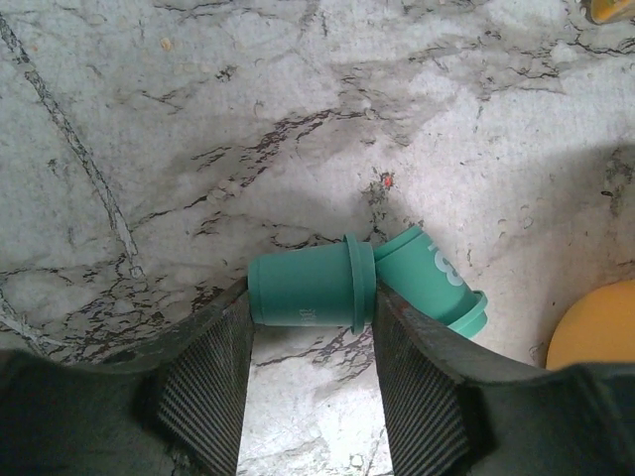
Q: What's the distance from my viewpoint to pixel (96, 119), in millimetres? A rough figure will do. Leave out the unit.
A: 142
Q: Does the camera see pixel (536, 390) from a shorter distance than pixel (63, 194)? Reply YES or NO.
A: YES
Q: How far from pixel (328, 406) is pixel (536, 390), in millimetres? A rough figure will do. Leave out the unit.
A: 131
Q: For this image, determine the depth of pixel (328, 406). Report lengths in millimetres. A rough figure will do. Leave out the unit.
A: 160
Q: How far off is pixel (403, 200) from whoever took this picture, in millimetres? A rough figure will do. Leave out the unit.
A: 168
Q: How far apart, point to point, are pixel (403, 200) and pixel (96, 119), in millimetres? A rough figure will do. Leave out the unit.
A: 124
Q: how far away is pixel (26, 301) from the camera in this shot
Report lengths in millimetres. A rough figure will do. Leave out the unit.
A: 137
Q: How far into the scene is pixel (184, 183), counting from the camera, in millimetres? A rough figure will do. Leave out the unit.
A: 149
